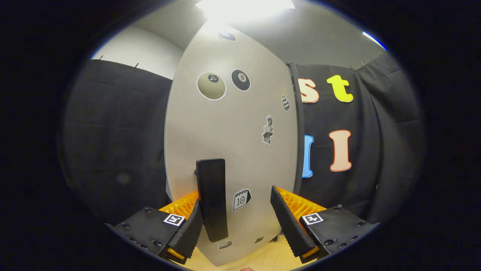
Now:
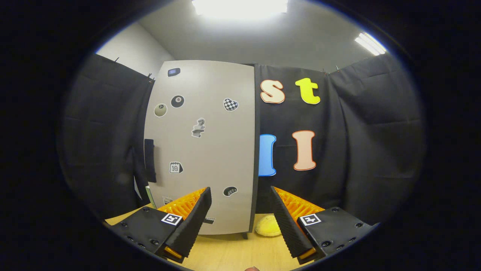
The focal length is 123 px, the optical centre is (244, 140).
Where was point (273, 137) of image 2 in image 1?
[311, 138]
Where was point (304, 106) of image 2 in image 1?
[339, 105]
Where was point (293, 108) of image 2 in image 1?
[328, 108]
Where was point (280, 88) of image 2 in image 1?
[313, 86]
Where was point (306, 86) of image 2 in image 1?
[338, 83]
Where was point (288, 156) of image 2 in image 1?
[325, 157]
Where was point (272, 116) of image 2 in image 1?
[308, 116]
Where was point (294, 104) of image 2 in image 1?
[328, 103]
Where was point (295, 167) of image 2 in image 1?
[331, 168]
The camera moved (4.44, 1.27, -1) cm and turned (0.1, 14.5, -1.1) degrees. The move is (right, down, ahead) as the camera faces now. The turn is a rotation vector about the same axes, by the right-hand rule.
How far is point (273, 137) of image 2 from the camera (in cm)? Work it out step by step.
Same point in image 1: (311, 138)
Lens distortion: too large to triangulate
Estimated depth ≈ 81.7 cm
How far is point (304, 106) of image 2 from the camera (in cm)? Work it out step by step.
Same point in image 1: (339, 105)
Lens distortion: too large to triangulate
Estimated depth ≈ 80.8 cm
